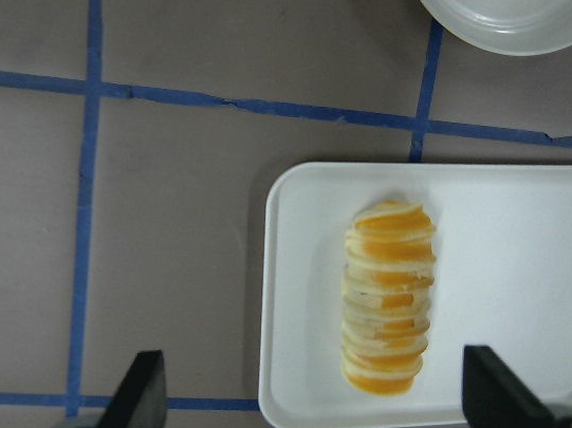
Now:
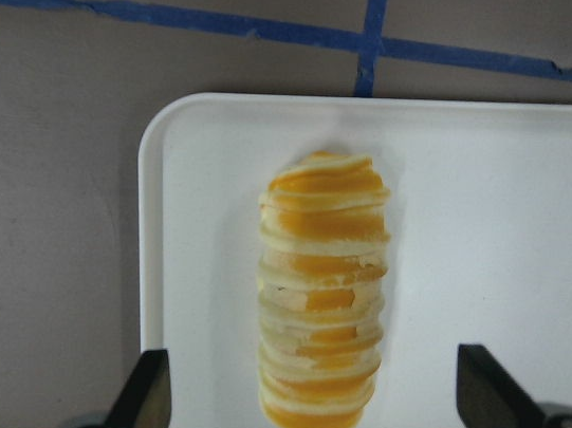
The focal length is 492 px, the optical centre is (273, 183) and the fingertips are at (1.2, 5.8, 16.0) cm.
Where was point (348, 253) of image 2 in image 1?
[410, 269]
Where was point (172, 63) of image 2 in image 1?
[287, 141]
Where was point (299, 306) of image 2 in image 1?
[376, 305]
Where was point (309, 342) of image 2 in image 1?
[382, 330]
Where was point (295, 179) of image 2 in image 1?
[375, 220]
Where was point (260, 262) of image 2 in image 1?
[347, 275]
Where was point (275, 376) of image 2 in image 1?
[357, 353]
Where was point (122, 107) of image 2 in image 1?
[252, 171]
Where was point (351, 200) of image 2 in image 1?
[412, 234]
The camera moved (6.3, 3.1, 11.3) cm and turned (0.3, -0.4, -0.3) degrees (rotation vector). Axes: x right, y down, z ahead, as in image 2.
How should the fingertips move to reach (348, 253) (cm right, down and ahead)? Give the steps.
Match in image 1: (410, 269)
Lens distortion: small
With the camera's turn undone = (410, 269) rotated by (-0.3, 0.4, 0.3) degrees = (413, 273)
Parallax in x = 413 - 348 = 65 px
Pixels from centre = 413 - 273 = 140 px
Depth = (focal length × move right - pixels from centre × move ahead) / parallax = (492 × 6.3 - 140 × 11.3) / 65 = (3099.6 - 1582) / 65 = 1517.6 / 65 = 23.3 cm
Right of the camera = (x - centre x) × depth / focal length = (348 - 273) × 23.3 / 492 = 3.6 cm
Down from the camera = (y - centre y) × depth / focal length = (253 - 183) × 23.3 / 492 = 3.3 cm
Offset = (right, down, depth) - fingertips = (3.6, 3.3, 23.3) - (1.2, 5.8, 16.0) = (2.4, -2.5, 7.3) cm
Between the fingers? no
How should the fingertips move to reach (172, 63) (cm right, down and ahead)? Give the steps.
Match in image 1: (287, 141)
Lens distortion: small
With the camera's turn undone = (287, 141) rotated by (-0.3, 0.4, 0.3) degrees = (291, 144)
Parallax in x = 291 - 172 = 119 px
Pixels from centre = 291 - 273 = 18 px
Depth = (focal length × move right - pixels from centre × move ahead) / parallax = (492 × 6.3 - 18 × 11.3) / 119 = (3099.6 - 203.4) / 119 = 2896.2 / 119 = 24.3 cm
Right of the camera = (x - centre x) × depth / focal length = (172 - 273) × 24.3 / 492 = -5.0 cm
Down from the camera = (y - centre y) × depth / focal length = (63 - 183) × 24.3 / 492 = -5.9 cm
Offset = (right, down, depth) - fingertips = (-5.0, -5.9, 24.3) - (1.2, 5.8, 16.0) = (-6.2, -11.7, 8.3) cm
Between the fingers? no
